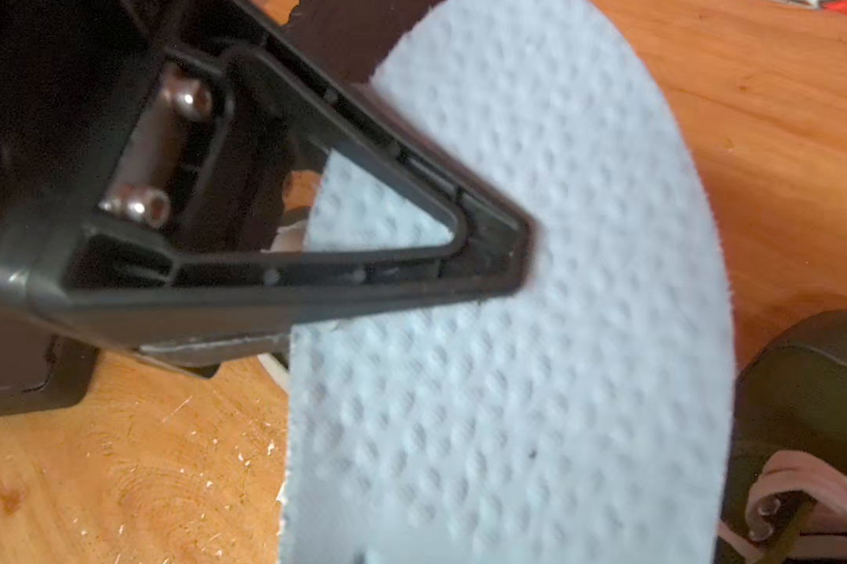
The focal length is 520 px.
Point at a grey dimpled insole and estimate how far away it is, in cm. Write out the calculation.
Pixel: (508, 436)
Edge pixels: (291, 373), (730, 428)
Apparent span = √((730 − 291)² + (428 − 373)²) = 442 px
Real span ≈ 7.5 cm
Distance from the camera = focal length × real span ÷ apparent span = 520 × 7.5 ÷ 442 = 8.8 cm
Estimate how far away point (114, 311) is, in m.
0.09
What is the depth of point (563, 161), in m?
0.10
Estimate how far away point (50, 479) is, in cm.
31.3
